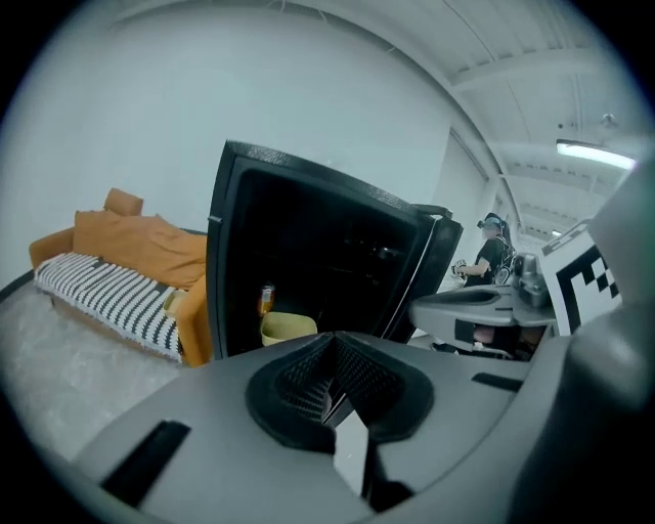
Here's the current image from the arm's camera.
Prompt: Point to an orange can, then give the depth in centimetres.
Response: <266, 300>, 47.3 centimeters

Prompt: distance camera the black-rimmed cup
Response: Not in this picture

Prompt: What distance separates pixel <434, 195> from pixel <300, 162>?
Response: About 195.8 centimeters

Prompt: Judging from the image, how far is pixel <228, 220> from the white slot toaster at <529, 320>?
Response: No white slot toaster in this image

